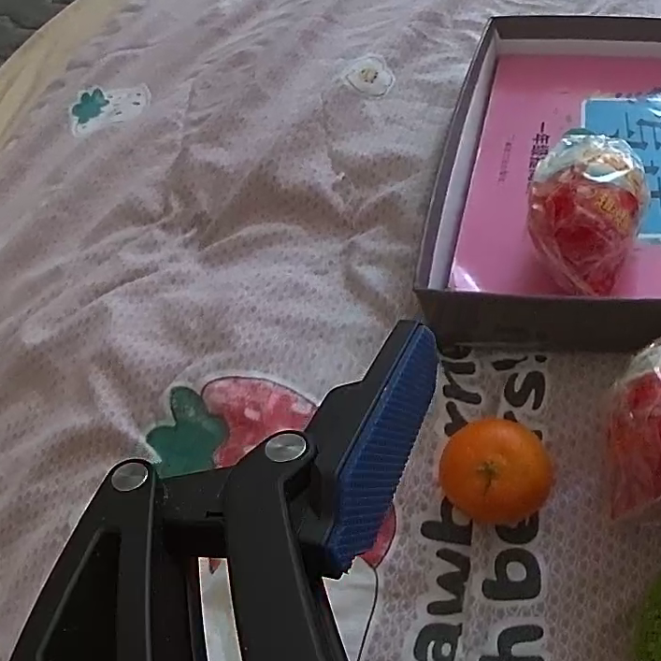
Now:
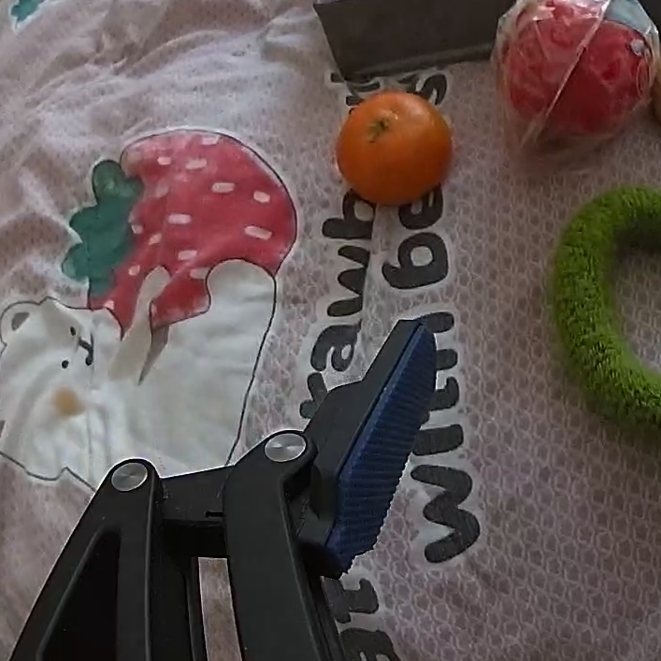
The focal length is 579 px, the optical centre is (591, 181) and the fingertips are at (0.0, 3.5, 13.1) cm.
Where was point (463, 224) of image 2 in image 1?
[556, 548]
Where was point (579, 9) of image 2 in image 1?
out of view
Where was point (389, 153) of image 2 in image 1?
[495, 496]
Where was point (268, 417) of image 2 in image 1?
out of view
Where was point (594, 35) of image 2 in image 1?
out of view
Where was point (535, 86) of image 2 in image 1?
[645, 474]
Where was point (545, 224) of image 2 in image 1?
[632, 560]
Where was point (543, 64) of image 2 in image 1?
[657, 458]
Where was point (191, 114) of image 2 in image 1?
[276, 361]
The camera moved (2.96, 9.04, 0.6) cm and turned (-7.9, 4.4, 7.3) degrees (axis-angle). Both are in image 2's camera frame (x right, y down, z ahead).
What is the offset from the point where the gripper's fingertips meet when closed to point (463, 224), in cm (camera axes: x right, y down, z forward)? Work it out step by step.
In image 1: (556, 548)
Lens distortion: too large to triangulate
Estimated depth ≈ 18.0 cm
Right of the camera = (x - centre x) · depth / focal length = (463 - 591) · 18.0 / 579 = -4.0 cm
Down from the camera = (y - centre y) · depth / focal length = (224 - 181) · 18.0 / 579 = 1.3 cm
Offset = (right, down, depth) - fingertips = (-4.0, 1.3, 18.0) - (0.0, 3.5, 13.1) = (-4.0, -2.2, 4.9) cm
Between the fingers? no
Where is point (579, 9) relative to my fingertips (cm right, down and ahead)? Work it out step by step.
In image 1: out of view, so can't triangulate
Estimated depth ≈ 16.4 cm
Right of the camera = (x - centre x) · depth / focal length = (579 - 591) · 16.4 / 579 = -0.3 cm
Down from the camera = (y - centre y) · depth / focal length = (9 - 181) · 16.4 / 579 = -4.9 cm
Offset = (right, down, depth) - fingertips = (-0.3, -4.9, 16.4) - (0.0, 3.5, 13.1) = (-0.3, -8.4, 3.3) cm
Between the fingers? no
